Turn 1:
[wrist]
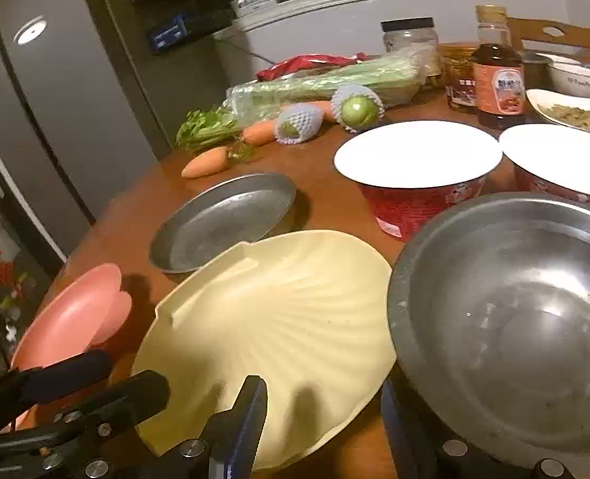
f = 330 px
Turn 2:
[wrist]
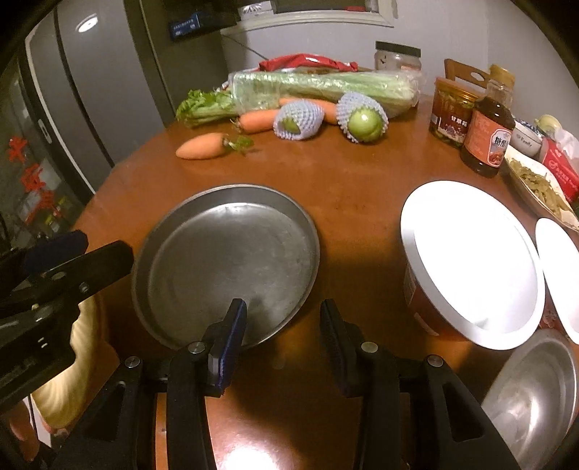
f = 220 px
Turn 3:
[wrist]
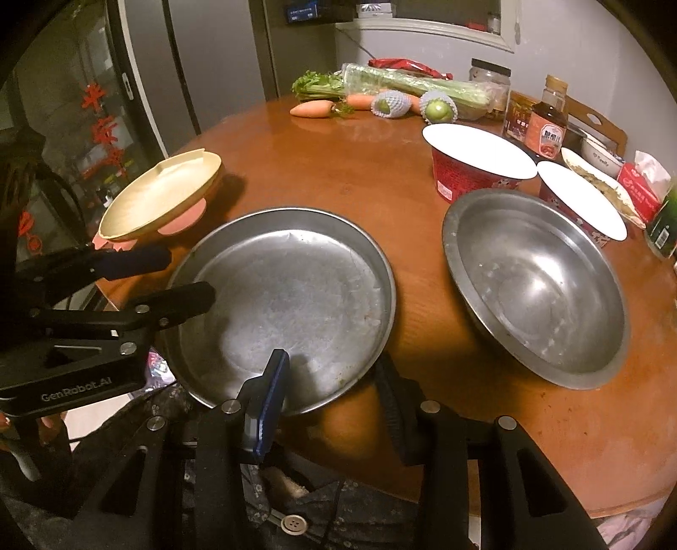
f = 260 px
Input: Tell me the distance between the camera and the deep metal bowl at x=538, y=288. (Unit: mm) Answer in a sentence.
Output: The deep metal bowl at x=538, y=288 sits 146 millimetres from the camera.
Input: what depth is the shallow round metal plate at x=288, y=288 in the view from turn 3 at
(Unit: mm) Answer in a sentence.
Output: The shallow round metal plate at x=288, y=288 in the view from turn 3 appears at a camera distance of 161 millimetres.
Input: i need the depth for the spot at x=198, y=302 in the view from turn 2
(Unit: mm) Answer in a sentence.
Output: The range from the camera to the spot at x=198, y=302 in the view from turn 2 is 141 millimetres.
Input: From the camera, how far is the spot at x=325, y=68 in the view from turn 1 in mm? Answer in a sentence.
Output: The spot at x=325, y=68 in the view from turn 1 sits 488 millimetres from the camera.
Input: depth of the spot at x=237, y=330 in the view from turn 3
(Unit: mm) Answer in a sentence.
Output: The spot at x=237, y=330 in the view from turn 3 appears at a camera distance of 148 millimetres.
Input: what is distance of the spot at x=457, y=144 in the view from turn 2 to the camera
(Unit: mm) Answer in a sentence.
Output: The depth of the spot at x=457, y=144 in the view from turn 2 is 228 millimetres.
